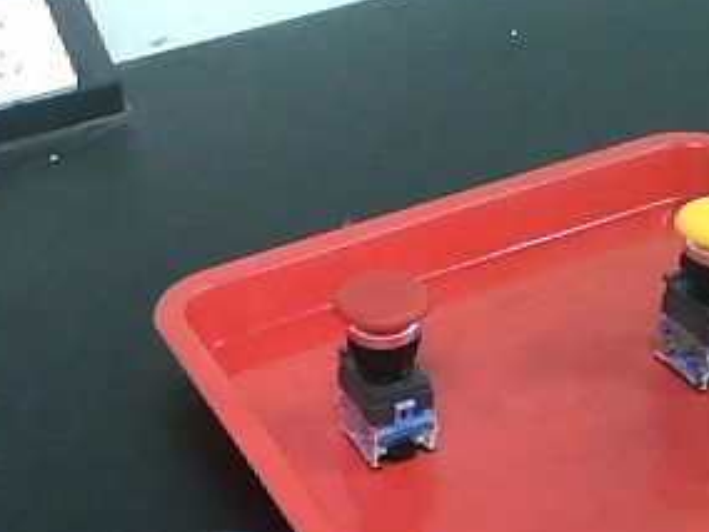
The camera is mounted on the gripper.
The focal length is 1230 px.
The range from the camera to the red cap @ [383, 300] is 19 in.
